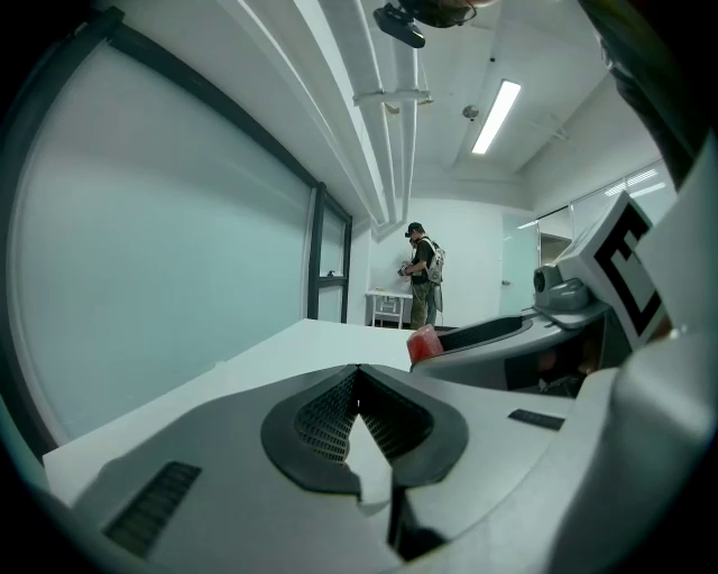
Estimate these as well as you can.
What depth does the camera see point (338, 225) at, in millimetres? About 2008 mm.
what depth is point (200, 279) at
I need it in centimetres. About 56.8 cm.
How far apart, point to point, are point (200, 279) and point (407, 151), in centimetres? About 157.5 cm.
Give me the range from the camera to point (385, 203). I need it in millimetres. About 2380 mm.
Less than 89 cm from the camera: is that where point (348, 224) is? No.
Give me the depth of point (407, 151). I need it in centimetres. About 110.8 cm.
